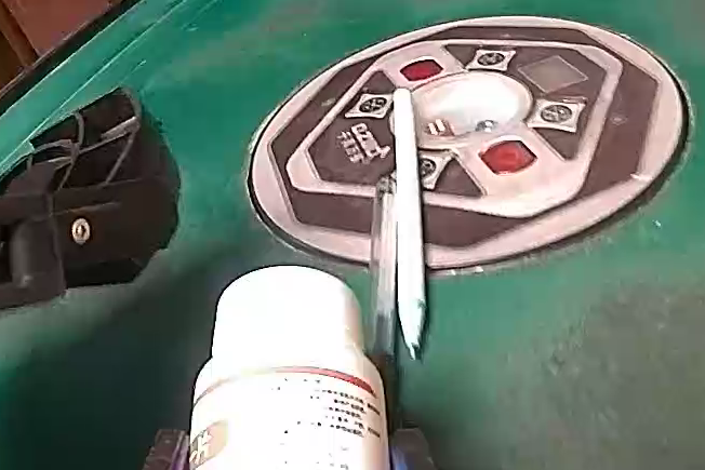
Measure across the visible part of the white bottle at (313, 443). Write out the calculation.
Real span ≈ 3.4 cm
Opposite edges: (188, 443), (389, 443)
Span in the image = 389 − 188 = 201 px
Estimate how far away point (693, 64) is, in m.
0.24
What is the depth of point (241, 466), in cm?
10.1
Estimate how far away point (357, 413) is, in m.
0.11
